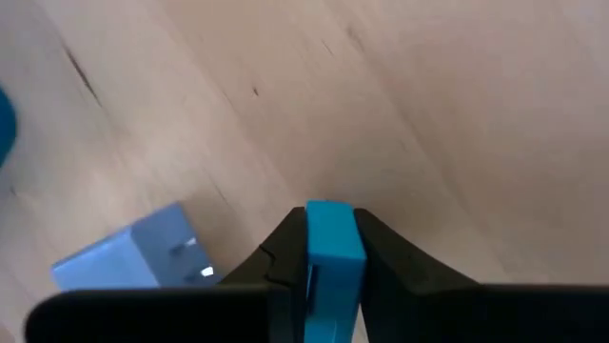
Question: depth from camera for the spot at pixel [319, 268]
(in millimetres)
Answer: 76 mm

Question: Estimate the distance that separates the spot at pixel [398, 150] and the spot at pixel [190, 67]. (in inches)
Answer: 3.3 in

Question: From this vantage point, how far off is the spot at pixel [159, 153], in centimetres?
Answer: 13.7 cm

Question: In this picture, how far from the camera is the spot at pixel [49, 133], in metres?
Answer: 0.155 m

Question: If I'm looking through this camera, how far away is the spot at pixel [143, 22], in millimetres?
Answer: 122 mm

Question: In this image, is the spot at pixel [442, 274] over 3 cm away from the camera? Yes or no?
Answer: yes

